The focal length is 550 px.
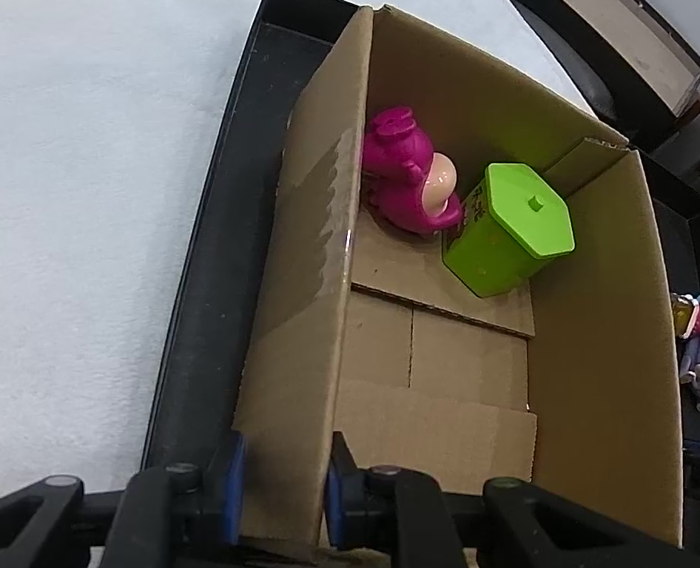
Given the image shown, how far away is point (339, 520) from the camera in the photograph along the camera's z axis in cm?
9.6

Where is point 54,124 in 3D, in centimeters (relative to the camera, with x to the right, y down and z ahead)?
(-14.3, -8.1, 23.5)

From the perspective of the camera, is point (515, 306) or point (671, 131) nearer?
point (515, 306)

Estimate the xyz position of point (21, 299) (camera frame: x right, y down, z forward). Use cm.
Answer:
(-13.4, 0.5, 19.7)

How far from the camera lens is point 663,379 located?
7.70 inches

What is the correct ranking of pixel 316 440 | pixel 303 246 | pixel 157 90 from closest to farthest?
pixel 316 440, pixel 303 246, pixel 157 90

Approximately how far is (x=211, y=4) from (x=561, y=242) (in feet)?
0.835

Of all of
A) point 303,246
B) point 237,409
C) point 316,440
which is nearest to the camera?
point 316,440

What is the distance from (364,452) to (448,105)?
15.6cm

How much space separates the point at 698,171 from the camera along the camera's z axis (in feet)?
1.955

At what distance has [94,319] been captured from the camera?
207 millimetres

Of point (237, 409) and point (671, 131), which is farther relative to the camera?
point (671, 131)

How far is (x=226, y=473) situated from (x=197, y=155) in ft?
0.633

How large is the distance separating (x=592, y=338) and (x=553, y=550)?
195 millimetres

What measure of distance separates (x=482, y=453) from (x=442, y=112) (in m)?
0.158

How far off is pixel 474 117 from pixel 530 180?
0.046 m

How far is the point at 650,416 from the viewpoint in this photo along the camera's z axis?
196 mm

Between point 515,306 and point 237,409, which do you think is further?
point 515,306

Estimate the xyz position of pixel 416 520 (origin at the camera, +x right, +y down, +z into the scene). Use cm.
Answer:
(1.1, 3.7, 8.1)

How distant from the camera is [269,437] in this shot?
15.2cm

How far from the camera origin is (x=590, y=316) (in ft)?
0.817

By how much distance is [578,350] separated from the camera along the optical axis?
9.83 inches

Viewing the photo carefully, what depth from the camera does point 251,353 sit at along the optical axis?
7.67 inches
